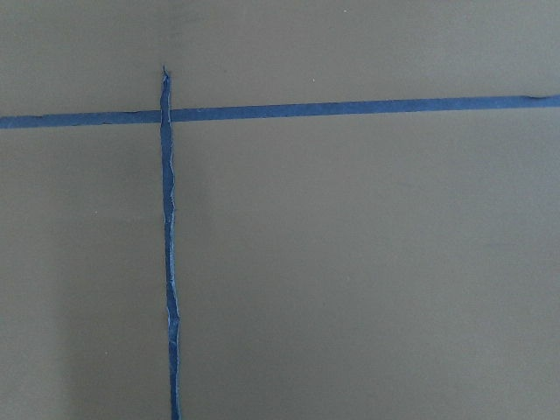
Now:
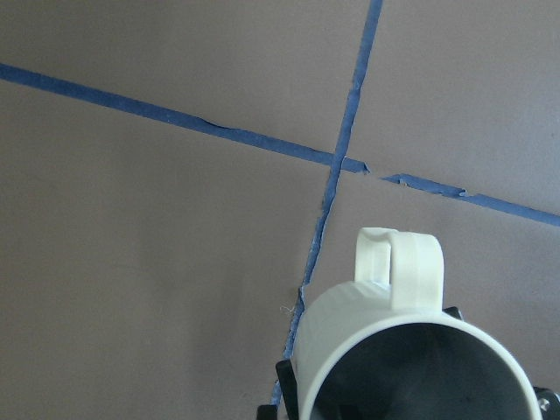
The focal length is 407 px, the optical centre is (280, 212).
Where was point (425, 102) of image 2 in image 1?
out of view
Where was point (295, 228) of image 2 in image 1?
out of view
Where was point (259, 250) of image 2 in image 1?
out of view
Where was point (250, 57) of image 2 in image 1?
[548, 31]
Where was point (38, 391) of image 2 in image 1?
[447, 379]
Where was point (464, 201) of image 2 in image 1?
out of view
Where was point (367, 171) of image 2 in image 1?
out of view
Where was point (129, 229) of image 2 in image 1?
[487, 212]
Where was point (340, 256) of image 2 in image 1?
out of view
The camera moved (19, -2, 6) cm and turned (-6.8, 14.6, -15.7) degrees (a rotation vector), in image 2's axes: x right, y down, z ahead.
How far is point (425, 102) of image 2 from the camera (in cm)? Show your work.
In image 1: out of view, so can't triangulate
Estimated depth ≈ 34.0 cm
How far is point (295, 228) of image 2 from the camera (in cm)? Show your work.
In image 1: out of view, so can't triangulate
Estimated depth ≈ 32.9 cm
